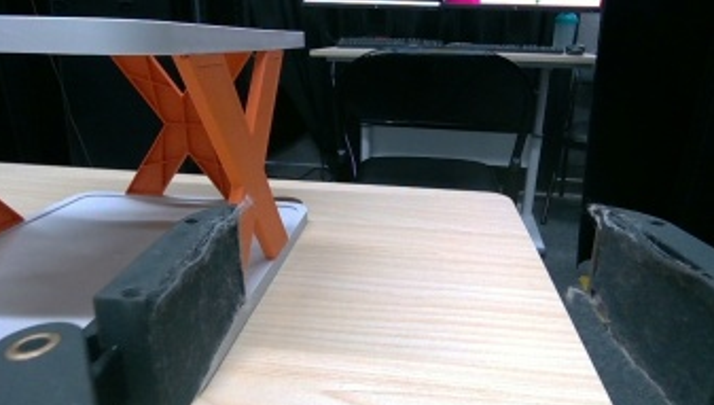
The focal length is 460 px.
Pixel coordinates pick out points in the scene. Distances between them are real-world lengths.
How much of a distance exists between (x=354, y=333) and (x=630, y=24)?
1257mm

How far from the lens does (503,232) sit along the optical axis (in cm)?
42.5

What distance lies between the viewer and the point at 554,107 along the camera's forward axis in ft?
7.074

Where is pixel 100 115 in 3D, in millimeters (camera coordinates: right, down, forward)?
(-943, -321, 1723)

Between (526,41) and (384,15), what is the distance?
0.646 metres

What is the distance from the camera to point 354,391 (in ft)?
0.769

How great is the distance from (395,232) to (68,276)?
255 mm

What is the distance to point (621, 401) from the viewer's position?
1121mm

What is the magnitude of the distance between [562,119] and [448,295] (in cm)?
211.2

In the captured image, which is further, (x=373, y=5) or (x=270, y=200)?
(x=373, y=5)

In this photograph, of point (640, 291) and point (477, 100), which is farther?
point (477, 100)

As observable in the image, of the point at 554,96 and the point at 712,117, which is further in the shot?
the point at 554,96

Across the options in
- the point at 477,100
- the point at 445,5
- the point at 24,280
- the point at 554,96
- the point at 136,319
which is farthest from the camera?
the point at 554,96

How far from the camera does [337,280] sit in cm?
33.9

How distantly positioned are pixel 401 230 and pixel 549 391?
212 mm

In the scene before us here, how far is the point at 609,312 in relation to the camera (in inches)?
3.65

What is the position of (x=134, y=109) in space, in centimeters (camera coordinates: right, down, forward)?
(-81.7, -34.4, 172.0)

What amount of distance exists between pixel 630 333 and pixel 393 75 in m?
0.916

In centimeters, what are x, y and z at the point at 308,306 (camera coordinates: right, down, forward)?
(-3.2, 6.9, 30.8)

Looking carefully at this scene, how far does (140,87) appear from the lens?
0.431 meters

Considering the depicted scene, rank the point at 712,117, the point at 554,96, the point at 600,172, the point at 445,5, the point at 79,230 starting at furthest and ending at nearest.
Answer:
the point at 554,96 → the point at 445,5 → the point at 600,172 → the point at 712,117 → the point at 79,230

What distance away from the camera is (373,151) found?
212.3cm

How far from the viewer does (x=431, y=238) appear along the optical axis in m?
0.409
